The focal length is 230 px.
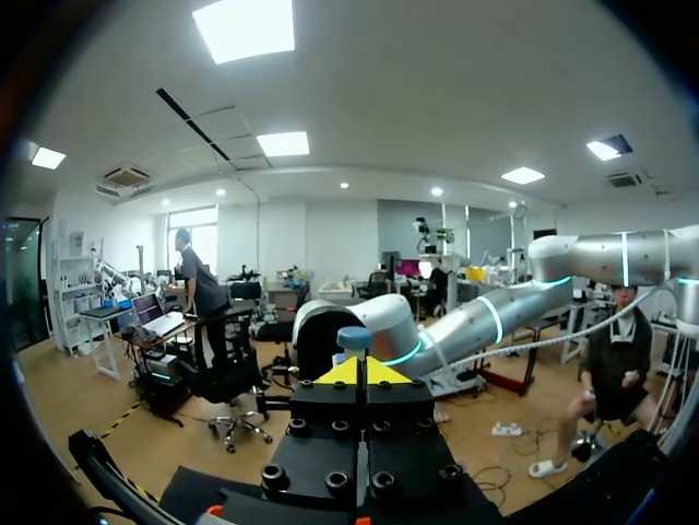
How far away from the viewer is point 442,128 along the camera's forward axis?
83.40 inches

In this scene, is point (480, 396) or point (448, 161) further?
point (448, 161)

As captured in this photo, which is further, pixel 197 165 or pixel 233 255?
pixel 233 255

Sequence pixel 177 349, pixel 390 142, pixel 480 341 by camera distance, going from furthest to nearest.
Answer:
pixel 390 142 → pixel 177 349 → pixel 480 341

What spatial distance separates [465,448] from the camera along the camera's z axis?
1102 millimetres

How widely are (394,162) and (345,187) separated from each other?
4.055 feet

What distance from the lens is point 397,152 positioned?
288.8cm

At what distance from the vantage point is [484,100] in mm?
1439

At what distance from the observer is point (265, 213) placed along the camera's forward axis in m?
4.62

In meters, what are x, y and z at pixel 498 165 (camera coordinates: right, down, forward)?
(2.170, -1.703, 2.901)

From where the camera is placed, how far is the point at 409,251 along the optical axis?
5335mm

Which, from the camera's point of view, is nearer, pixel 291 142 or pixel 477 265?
pixel 291 142

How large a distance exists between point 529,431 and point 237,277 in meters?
4.56

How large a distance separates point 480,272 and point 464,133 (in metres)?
2.66

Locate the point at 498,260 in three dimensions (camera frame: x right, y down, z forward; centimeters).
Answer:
(322.0, -30.2, 474.9)

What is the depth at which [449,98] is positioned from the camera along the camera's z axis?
154.5cm

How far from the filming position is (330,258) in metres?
4.94

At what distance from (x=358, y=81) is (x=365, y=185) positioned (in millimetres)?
2646

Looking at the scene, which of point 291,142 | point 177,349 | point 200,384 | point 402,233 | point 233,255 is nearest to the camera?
point 200,384

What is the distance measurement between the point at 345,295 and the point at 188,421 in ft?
8.31

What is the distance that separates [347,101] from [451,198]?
386.0 centimetres

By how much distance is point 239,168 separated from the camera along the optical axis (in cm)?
294.1

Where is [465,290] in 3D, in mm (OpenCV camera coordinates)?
(2354, 373, 4833)
